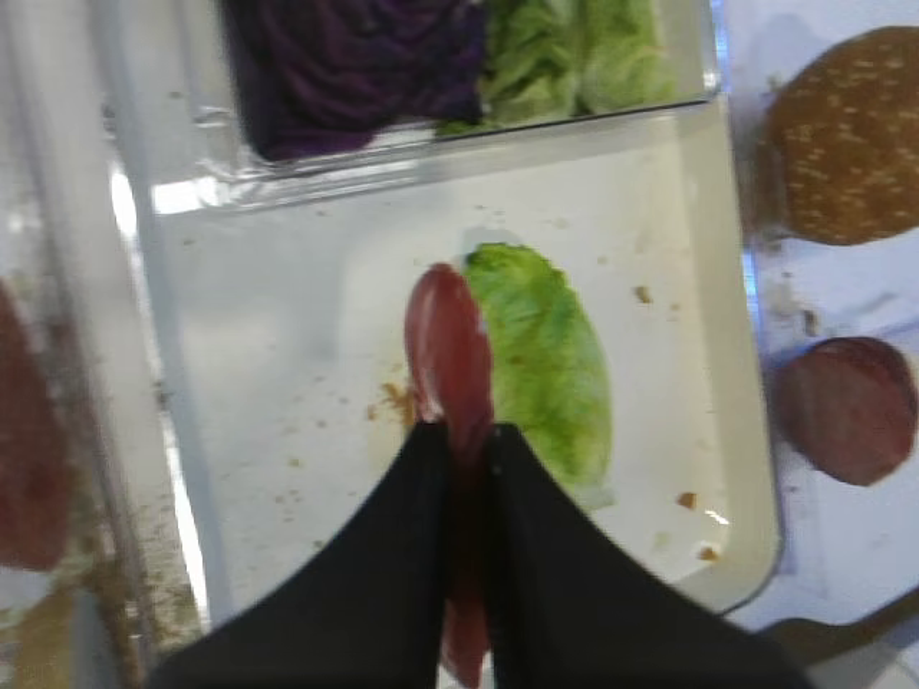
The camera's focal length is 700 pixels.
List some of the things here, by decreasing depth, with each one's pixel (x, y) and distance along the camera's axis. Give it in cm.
1. round red meat slice: [849, 405]; 31.2 cm
2. brown bread bun: [843, 132]; 29.2 cm
3. green lettuce leaf: [550, 379]; 27.4 cm
4. white plastic tray: [279, 330]; 26.7 cm
5. clear plastic container: [239, 175]; 26.1 cm
6. purple cabbage: [315, 76]; 24.9 cm
7. clear plastic container: [69, 594]; 20.1 cm

